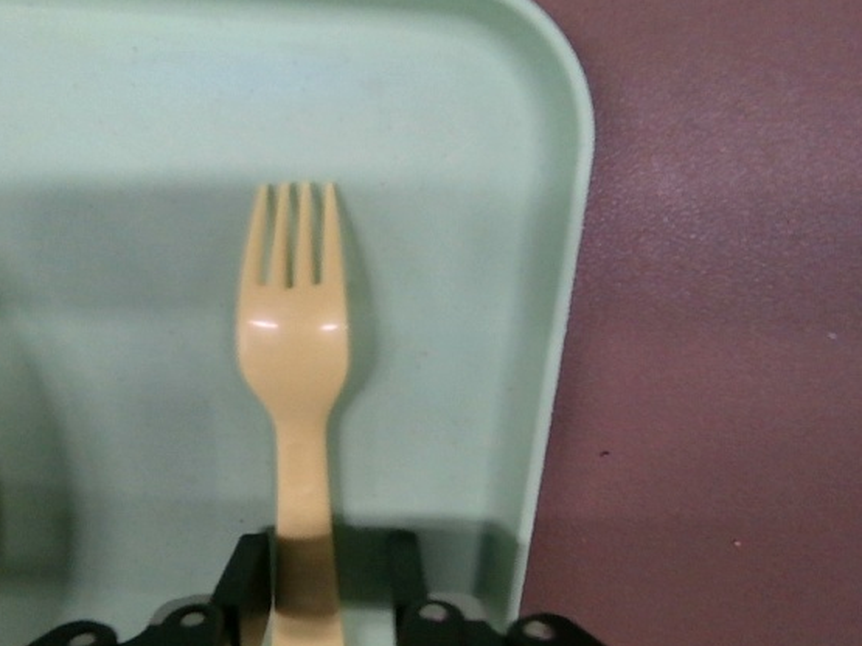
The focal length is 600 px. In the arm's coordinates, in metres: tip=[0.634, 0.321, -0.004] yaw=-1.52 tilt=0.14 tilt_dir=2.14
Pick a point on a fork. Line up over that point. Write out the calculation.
Fork: at (295, 328)
Going straight down, the gripper lands at: (329, 565)
Error right in the picture ≈ -0.002 m
Error up in the picture ≈ 0.068 m
Picture right, in the arm's axes = (cos(yaw), sin(yaw)) = (cos(-1.52), sin(-1.52)) = (0.051, -0.999)
Picture up, in the arm's axes = (-sin(yaw), cos(yaw)) = (0.999, 0.051)
Move = error right * picture right + error up * picture up = -0.002 * (0.051, -0.999) + 0.068 * (0.999, 0.051) = (0.068, 0.005) m
Target = tip + move = (0.634, 0.321) + (0.068, 0.005) = (0.702, 0.326) m
Length of the move = sqrt(0.068^2 + 0.005^2) = 0.068 m
Already lined up (within 0.02 m)? 0.068 >= 0.02, so no
